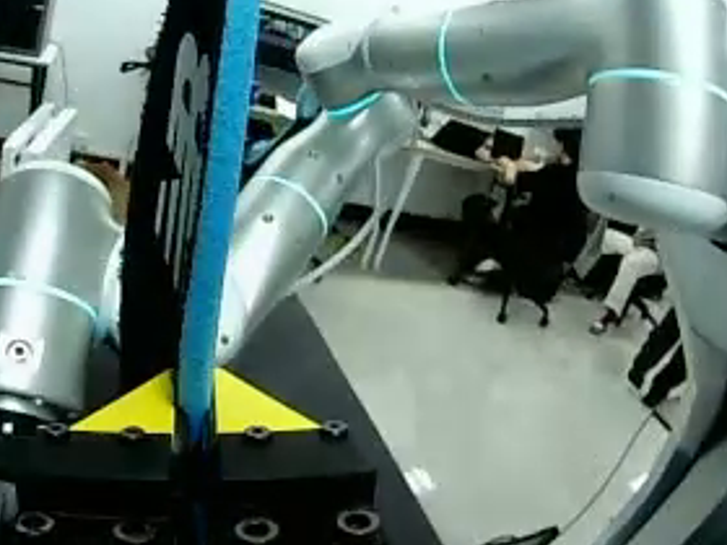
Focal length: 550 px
Q: Is the surface at (312, 408) further away from the camera than the surface at (112, 50)?
A: nope
Q: Of the surface at (403, 281) and the surface at (375, 390), which lies nearer to the camera?
A: the surface at (375, 390)
Q: Is the surface at (432, 496) or is the surface at (110, 63) the farther one from the camera?
A: the surface at (110, 63)
Q: camera to the surface at (237, 245) distance pls
A: ~49 centimeters
Q: How far is the surface at (110, 63) from the surface at (237, 245)?
A: ~261 centimeters
